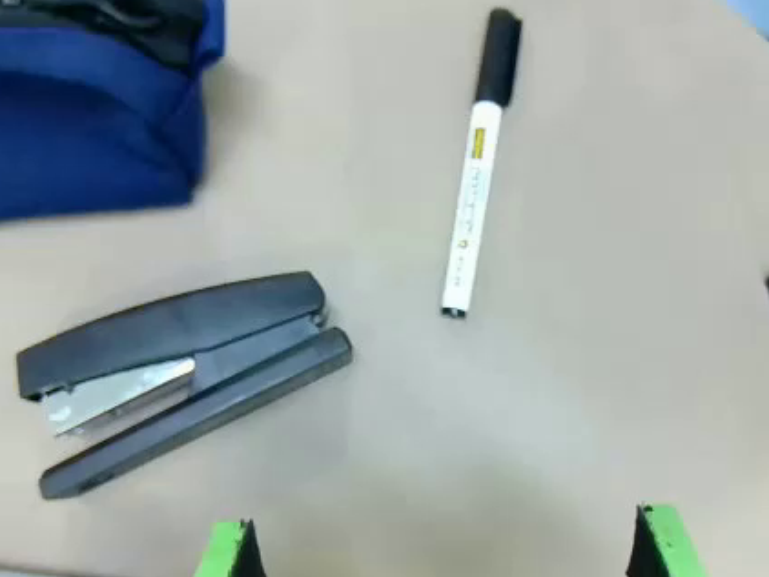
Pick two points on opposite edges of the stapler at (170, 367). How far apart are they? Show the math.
Real size ~ 5.0 cm
Edge pixels: (140, 305), (203, 433)
Apparent size = sqrt((203 - 140)**2 + (433 - 305)**2) = 143 px
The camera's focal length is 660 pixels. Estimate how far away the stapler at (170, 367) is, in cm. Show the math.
Depth = focal length * real size / apparent size = 660 * 5.0 / 143 = 23.1 cm
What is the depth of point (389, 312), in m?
0.252
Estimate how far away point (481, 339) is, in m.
0.255
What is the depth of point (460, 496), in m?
0.249
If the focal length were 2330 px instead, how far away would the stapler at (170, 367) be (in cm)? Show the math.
Depth = focal length * real size / apparent size = 2330 * 5.0 / 143 = 81.5 cm
